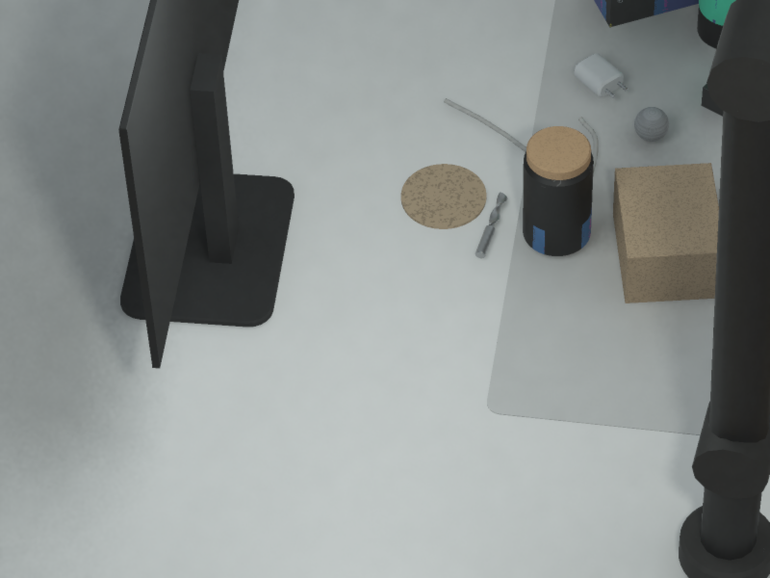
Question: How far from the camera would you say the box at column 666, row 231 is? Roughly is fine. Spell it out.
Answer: three hundred eleven centimetres

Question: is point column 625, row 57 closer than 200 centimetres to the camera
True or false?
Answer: false

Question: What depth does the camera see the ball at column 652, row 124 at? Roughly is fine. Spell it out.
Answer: three hundred twenty-eight centimetres

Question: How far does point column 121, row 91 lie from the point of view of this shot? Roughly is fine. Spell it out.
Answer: three hundred thirty-eight centimetres

